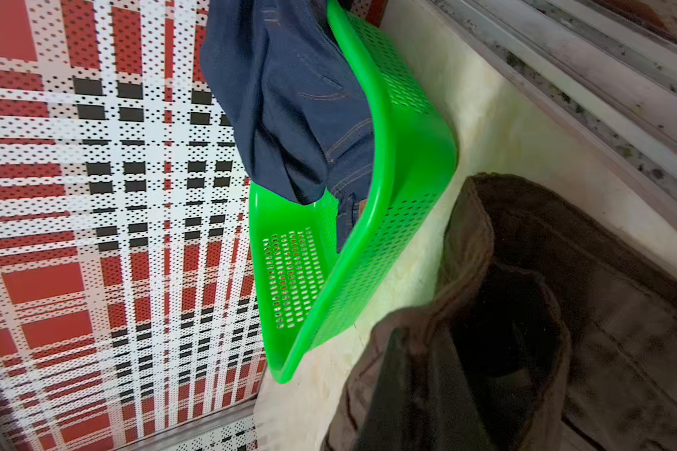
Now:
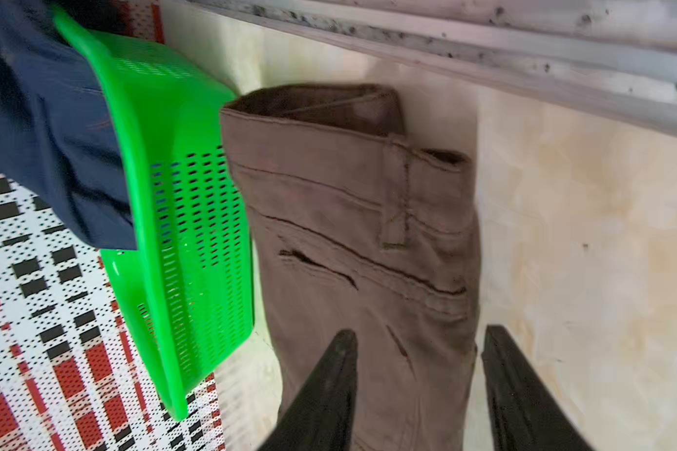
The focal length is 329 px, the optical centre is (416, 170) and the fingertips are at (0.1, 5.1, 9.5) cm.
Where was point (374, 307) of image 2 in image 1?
out of view
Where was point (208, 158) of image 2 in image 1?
[416, 203]
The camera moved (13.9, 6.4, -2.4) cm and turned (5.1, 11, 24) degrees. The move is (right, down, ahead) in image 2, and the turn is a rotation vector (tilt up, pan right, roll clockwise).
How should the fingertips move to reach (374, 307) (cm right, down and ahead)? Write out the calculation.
Match in image 1: out of view, so can't triangulate
Depth ≈ 18.5 cm
Right of the camera ≈ -2.4 cm
Down from the camera ≈ 7.2 cm
Offset = (right, down, depth) - fingertips = (-2.4, 7.2, 18.5) - (0.1, 5.1, 9.5) = (-2.5, 2.1, 9.0) cm
Between the fingers? no
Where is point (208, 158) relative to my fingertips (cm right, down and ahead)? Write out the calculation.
Match in image 1: (416, 203)
Lens distortion: small
Corrected for the turn = (416, 203) rotated by (-5.1, -11, -24) degrees = (374, 243)
Parallax in x = 374 - 208 = 166 px
Pixels from centre = 374 - 416 = -42 px
Depth = (focal length × move right - pixels from centre × move ahead) / parallax = (329 × 13.9 - (-42) × (-2.4)) / 166 = (4573.1 - 100.8) / 166 = 4472.3 / 166 = 26.9 cm
Right of the camera = (x - centre x) × depth / focal length = (208 - 416) × 26.9 / 329 = -17.0 cm
Down from the camera = (y - centre y) × depth / focal length = (158 - 170) × 26.9 / 329 = -1.0 cm
Offset = (right, down, depth) - fingertips = (-17.0, -1.0, 26.9) - (0.1, 5.1, 9.5) = (-17.1, -6.1, 17.4) cm
Between the fingers? no
